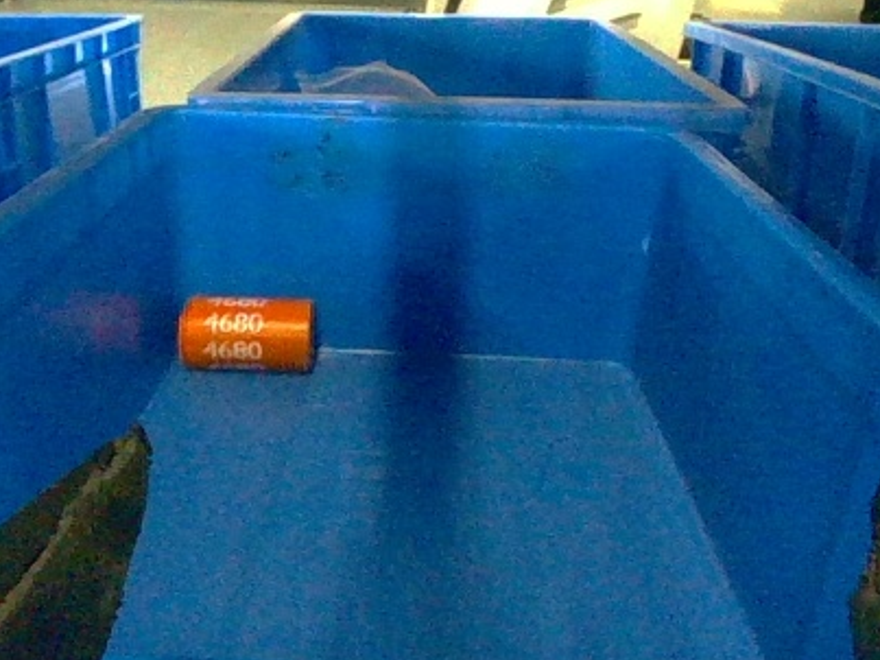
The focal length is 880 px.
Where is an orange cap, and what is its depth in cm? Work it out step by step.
Pixel: (247, 335)
Endpoints: (177, 332), (315, 335)
Span in pixels = √((315 − 177)² + (335 − 332)²) = 138 px
Physical span ≈ 8.2 cm
Distance = focal length × physical span / span in pixels = 880 × 8.2 / 138 = 52.3 cm
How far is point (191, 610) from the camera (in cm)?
36.4
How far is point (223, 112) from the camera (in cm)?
51.6
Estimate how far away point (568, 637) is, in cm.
35.5
